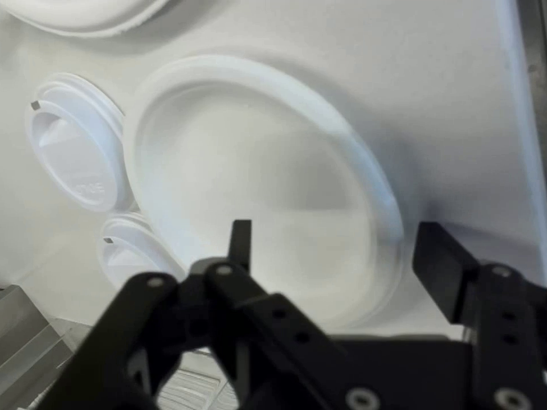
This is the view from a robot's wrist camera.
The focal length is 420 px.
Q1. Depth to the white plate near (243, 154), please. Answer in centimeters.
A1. The depth is 19.3 cm.

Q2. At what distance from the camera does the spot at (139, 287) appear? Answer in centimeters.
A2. Maybe 10.9 cm.

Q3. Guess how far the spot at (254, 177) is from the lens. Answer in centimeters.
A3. About 19.7 cm from the camera.

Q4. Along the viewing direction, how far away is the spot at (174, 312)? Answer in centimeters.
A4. Depth: 11.0 cm.

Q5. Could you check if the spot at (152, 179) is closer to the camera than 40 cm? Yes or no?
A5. yes

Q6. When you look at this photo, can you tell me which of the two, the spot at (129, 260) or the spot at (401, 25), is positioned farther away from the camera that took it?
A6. The spot at (129, 260) is the farther one.

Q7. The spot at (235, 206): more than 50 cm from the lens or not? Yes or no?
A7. no

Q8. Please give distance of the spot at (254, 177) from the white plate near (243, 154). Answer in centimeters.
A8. It's about 1.3 cm.

